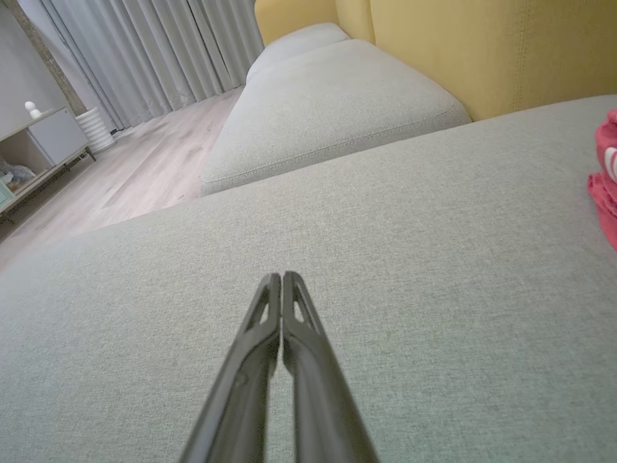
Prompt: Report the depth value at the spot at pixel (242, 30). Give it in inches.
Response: The depth is 128.4in.

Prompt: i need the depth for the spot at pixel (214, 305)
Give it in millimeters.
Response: Roughly 266mm.

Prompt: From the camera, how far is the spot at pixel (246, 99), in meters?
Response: 1.038m, roughly.

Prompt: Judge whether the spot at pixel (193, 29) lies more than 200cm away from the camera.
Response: yes

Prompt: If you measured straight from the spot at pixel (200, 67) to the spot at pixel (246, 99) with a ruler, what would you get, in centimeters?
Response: roughly 286.5cm

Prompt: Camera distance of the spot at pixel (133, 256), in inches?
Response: It's roughly 14.8in from the lens.

